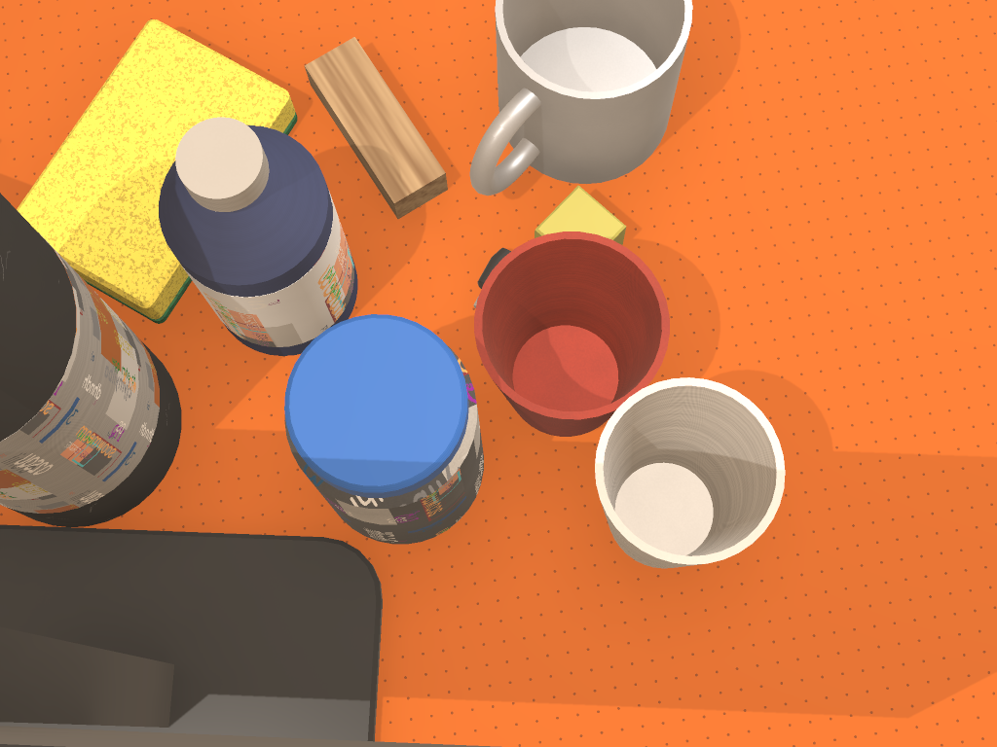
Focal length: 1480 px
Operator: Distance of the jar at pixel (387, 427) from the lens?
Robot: 50.8 cm
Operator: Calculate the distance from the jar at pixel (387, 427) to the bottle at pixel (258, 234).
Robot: 8.6 cm
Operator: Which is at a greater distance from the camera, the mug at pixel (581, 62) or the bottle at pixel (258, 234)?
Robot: the mug
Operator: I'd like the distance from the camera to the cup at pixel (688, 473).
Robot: 62.3 cm
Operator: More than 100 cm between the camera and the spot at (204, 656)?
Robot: no
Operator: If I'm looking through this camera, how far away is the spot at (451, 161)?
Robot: 66.3 cm
